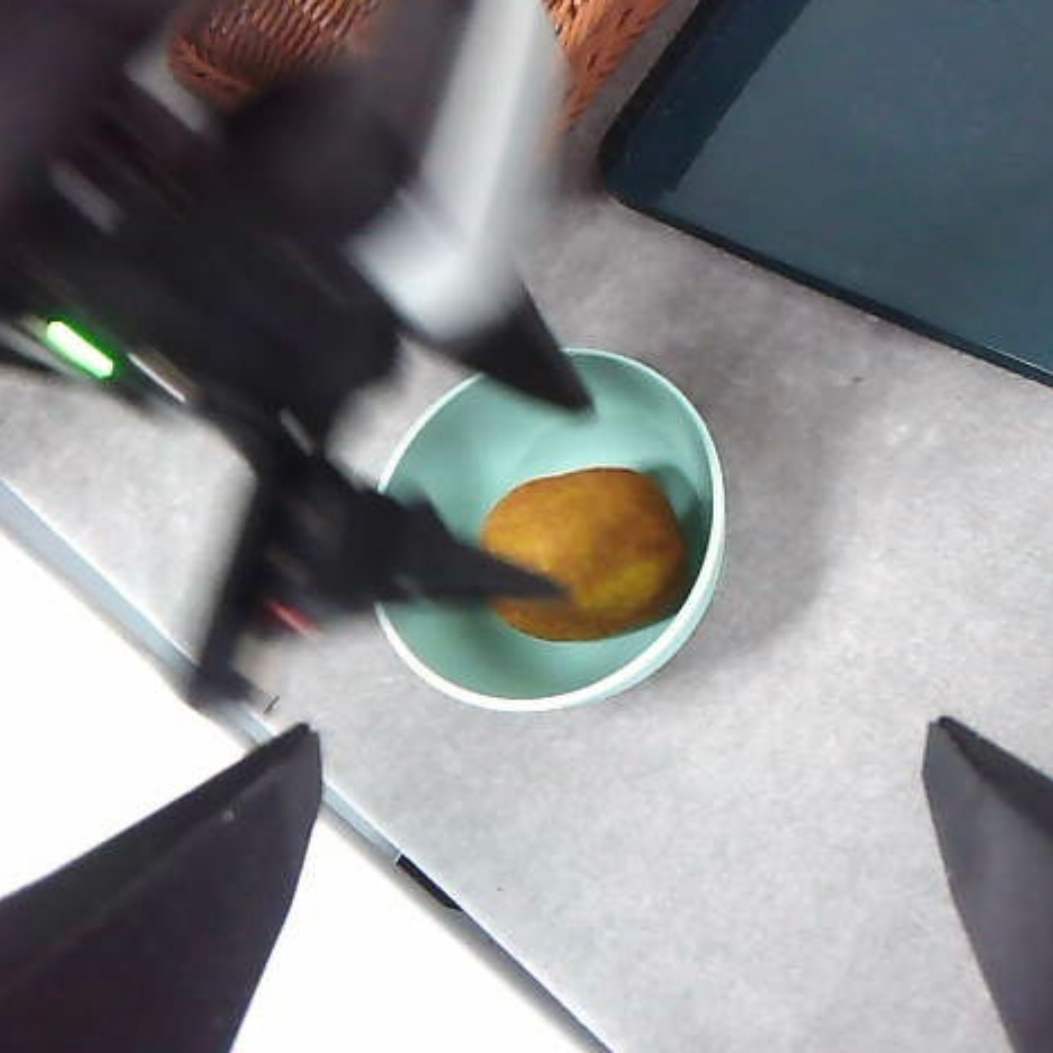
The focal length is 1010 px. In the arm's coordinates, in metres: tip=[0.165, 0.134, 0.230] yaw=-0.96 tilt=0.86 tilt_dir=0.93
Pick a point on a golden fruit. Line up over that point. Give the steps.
Golden fruit: pixel (583, 547)
Spot straight below the gripper: (859, 892)
Error right in the image ≈ -0.071 m
Error up in the image ≈ 0.099 m
Image right, in the arm's axes = (cos(yaw), sin(yaw)) = (cos(-0.96), sin(-0.96)) = (0.574, -0.819)
Image up, in the arm's axes = (-sin(yaw), cos(yaw)) = (0.819, 0.574)
Move = error right * image right + error up * image up = -0.071 * (0.574, -0.819) + 0.099 * (0.819, 0.574) = (0.040, 0.115) m
Target = tip + move = (0.165, 0.134) + (0.040, 0.115) = (0.205, 0.249) m
Length of the move = sqrt(0.040^2 + 0.115^2) = 0.122 m
Already lined up (within 0.02 m)? 0.122 >= 0.02, so no
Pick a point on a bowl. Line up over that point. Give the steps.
Bowl: pixel (673, 457)
Spot straight below the gripper: (859, 892)
Error right in the image ≈ -0.049 m
Error up in the image ≈ 0.141 m
Image right, in the arm's axes = (cos(yaw), sin(yaw)) = (cos(-0.96), sin(-0.96)) = (0.574, -0.819)
Image up, in the arm's axes = (-sin(yaw), cos(yaw)) = (0.819, 0.574)
Move = error right * image right + error up * image up = -0.049 * (0.574, -0.819) + 0.141 * (0.819, 0.574) = (0.087, 0.121) m
Target = tip + move = (0.165, 0.134) + (0.087, 0.121) = (0.252, 0.255) m
Length of the move = sqrt(0.087^2 + 0.121^2) = 0.149 m
Already lined up (within 0.02 m)? 0.149 >= 0.02, so no
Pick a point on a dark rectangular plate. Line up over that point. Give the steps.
Dark rectangular plate: pixel (986, 174)
Spot straight below the gripper: (859, 892)
Error right in the image ≈ 0.068 m
Error up in the image ≈ 0.244 m
Image right, in the arm's axes = (cos(yaw), sin(yaw)) = (cos(-0.96), sin(-0.96)) = (0.574, -0.819)
Image up, in the arm's axes = (-sin(yaw), cos(yaw)) = (0.819, 0.574)
Move = error right * image right + error up * image up = 0.068 * (0.574, -0.819) + 0.244 * (0.819, 0.574) = (0.239, 0.084) m
Target = tip + move = (0.165, 0.134) + (0.239, 0.084) = (0.404, 0.218) m
Length of the move = sqrt(0.239^2 + 0.084^2) = 0.253 m
Already lined up (within 0.02 m)? 0.253 >= 0.02, so no
